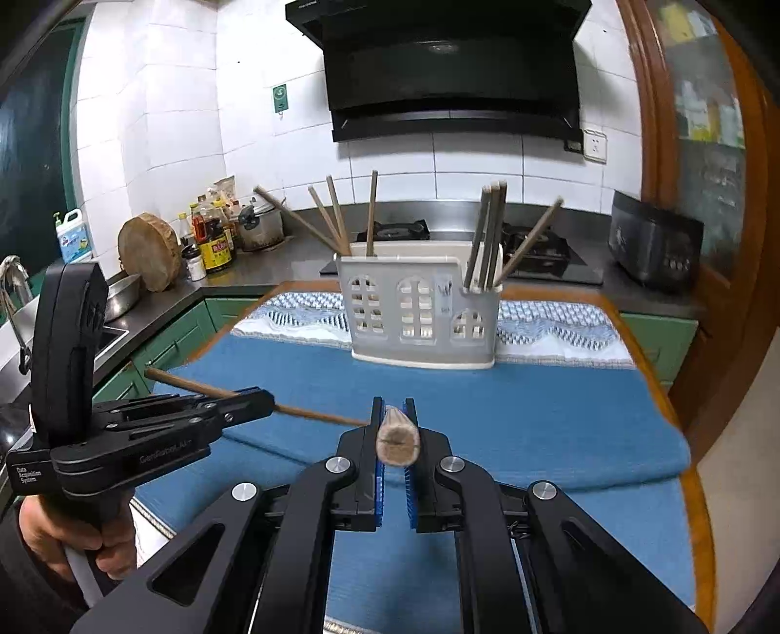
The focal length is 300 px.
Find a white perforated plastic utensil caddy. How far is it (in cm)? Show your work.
Pixel: (413, 313)
Edge pixels: (344, 305), (498, 305)
Size in pixels = 498 - 344 = 154 px
Physical size ≈ 18.4 cm
Depth = focal length * physical size / size in pixels = 300 * 18.4 / 154 = 35.8 cm
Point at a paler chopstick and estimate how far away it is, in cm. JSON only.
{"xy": [554, 208], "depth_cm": 22.9}
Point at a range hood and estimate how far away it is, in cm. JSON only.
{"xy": [486, 89], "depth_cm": 70.1}
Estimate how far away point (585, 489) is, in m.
0.206
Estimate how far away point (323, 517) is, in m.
0.060
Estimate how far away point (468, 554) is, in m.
0.049
